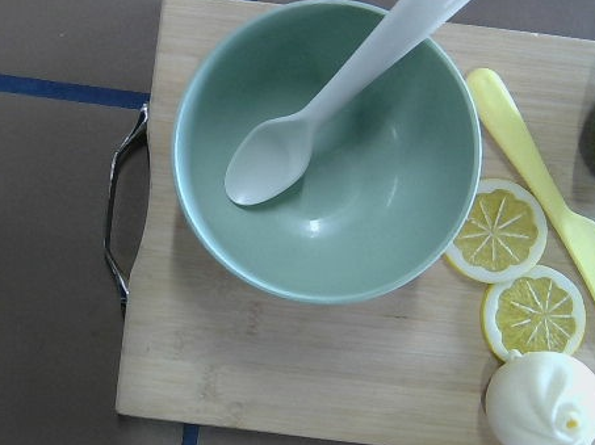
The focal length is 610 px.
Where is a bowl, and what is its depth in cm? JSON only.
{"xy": [360, 210], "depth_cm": 31.6}
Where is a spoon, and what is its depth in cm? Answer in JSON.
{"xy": [373, 41], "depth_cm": 26.9}
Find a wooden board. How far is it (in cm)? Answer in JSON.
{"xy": [230, 383], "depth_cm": 34.2}
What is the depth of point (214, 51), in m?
0.28
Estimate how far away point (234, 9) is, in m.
0.34
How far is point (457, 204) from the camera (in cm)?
27.0
